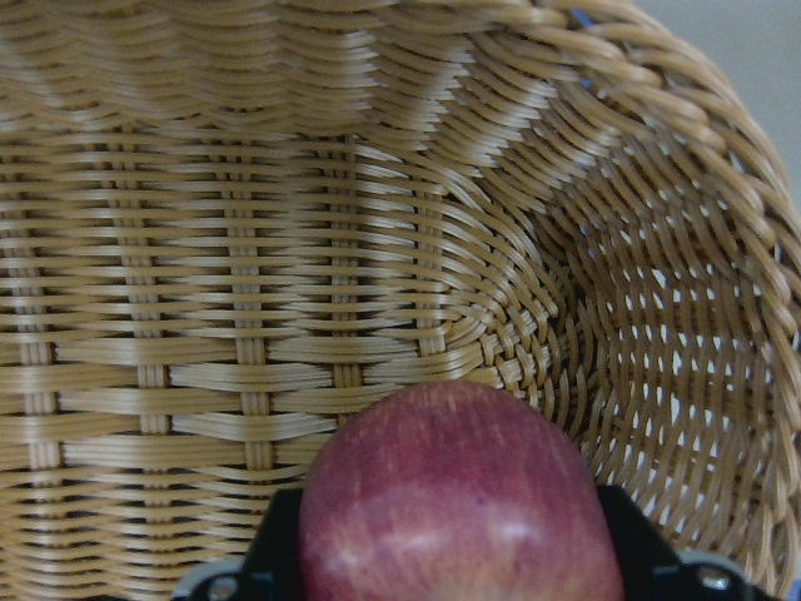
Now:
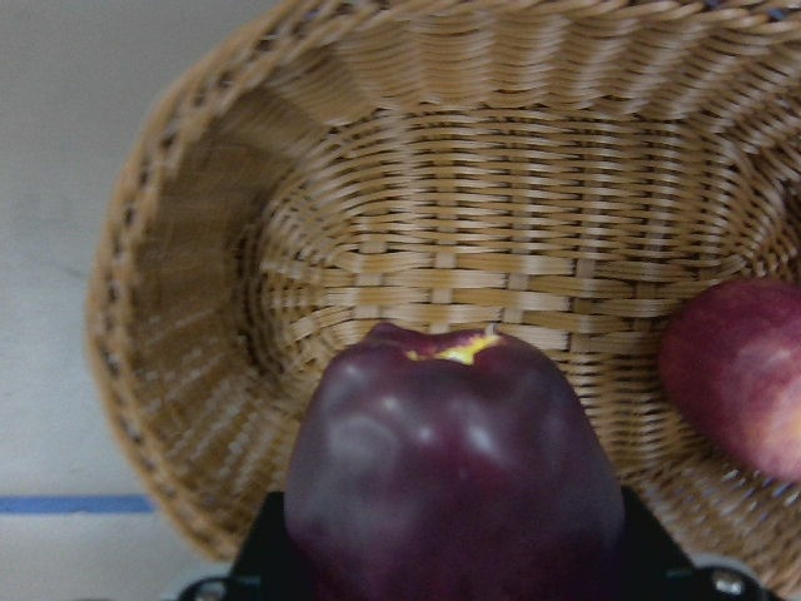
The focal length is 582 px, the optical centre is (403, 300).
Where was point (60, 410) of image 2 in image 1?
out of view
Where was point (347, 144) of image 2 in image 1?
out of view
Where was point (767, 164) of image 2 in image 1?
[499, 191]
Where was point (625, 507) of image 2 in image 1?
on the gripper
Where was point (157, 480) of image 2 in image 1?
out of view
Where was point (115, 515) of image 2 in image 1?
out of view
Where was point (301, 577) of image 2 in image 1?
on the gripper
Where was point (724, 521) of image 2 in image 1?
out of view
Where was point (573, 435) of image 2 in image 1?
out of view
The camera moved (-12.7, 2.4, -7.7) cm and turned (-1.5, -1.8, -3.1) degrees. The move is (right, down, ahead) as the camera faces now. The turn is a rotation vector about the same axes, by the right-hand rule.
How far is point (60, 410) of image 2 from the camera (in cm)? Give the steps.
Same point in image 1: out of view, so can't triangulate
Depth ≈ 27.4 cm
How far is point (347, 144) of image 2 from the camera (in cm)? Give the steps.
Same point in image 1: out of view, so can't triangulate
Depth ≈ 24.6 cm
